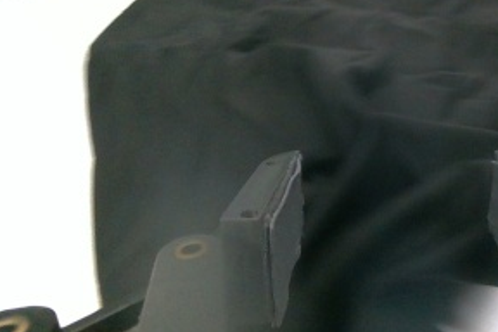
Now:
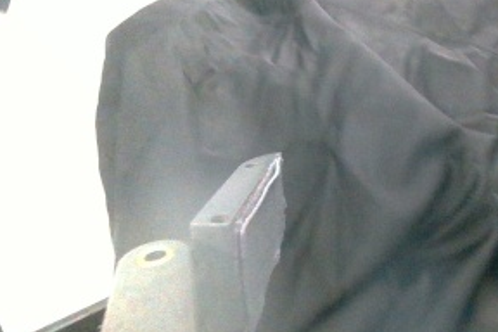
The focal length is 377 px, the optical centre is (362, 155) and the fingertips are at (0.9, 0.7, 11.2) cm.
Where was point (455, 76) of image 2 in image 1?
[419, 42]
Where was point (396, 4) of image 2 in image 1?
out of view
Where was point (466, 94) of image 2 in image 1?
[428, 56]
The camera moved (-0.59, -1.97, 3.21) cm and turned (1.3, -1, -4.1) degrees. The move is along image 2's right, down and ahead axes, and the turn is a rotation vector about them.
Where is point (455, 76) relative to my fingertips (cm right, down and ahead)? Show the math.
In image 1: (419, 42)
Lens distortion: small
Without the rotation = (419, 42) rotated by (-1.3, 1, 4.1) degrees = (433, 56)
Shift in x = 433 − 455 = -22 px
Pixels from centre = 433 − 362 = 71 px
Depth = (focal length × move right − pixels from centre × move ahead) / shift = (377 × (-0.59) − 71 × 3.21) / (-22) = (-222.43 − 227.91) / (-22) = -450.34 / (-22) = 20.5 cm
Right of the camera = (x − centre x) × depth / focal length = (455 − 362) × 20.5 / 377 = 5.1 cm
Down from the camera = (y − centre y) × depth / focal length = (76 − 155) × 20.5 / 377 = -4.3 cm
Offset = (right, down, depth) − fingertips = (5.1, -4.3, 20.5) − (0.9, 0.7, 11.2) = (4.2, -5.0, 9.3) cm
Is that point where the fingertips would close? no
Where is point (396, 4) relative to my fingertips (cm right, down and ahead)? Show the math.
In image 1: out of view, so can't triangulate
Depth ≈ 23.6 cm
Right of the camera = (x − centre x) × depth / focal length = (396 − 362) × 23.6 / 377 = 2.1 cm
Down from the camera = (y − centre y) × depth / focal length = (4 − 155) × 23.6 / 377 = -9.5 cm
Offset = (right, down, depth) − fingertips = (2.1, -9.5, 23.6) − (0.9, 0.7, 11.2) = (1.2, -10.2, 12.4) cm
Is that point where the fingertips would close? no
